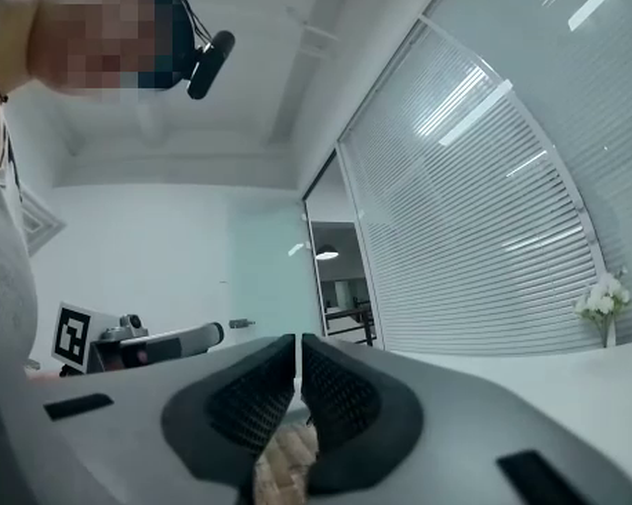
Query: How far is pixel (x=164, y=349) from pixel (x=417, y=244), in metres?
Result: Roughly 1.069 metres in a straight line.
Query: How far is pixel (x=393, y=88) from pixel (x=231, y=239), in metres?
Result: Roughly 1.815 metres in a straight line.
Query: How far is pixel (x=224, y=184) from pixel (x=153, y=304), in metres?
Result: Roughly 1.424 metres in a straight line.
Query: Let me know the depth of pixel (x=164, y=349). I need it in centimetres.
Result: It's about 16.0 centimetres away.
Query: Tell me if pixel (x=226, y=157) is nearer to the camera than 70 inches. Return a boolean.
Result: False
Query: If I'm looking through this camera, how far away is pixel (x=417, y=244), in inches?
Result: Around 39.4 inches.
